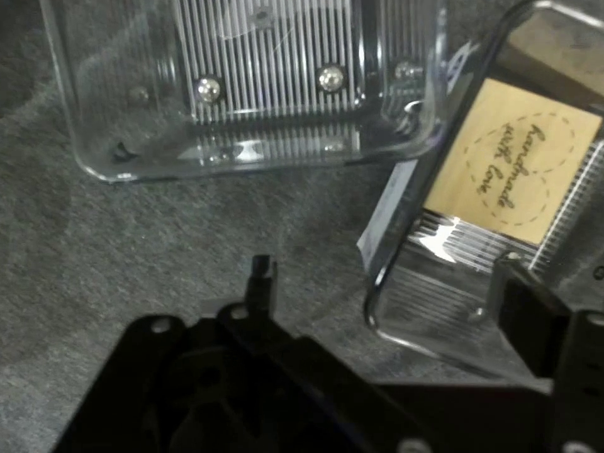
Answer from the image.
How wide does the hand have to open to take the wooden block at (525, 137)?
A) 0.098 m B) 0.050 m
B) 0.050 m

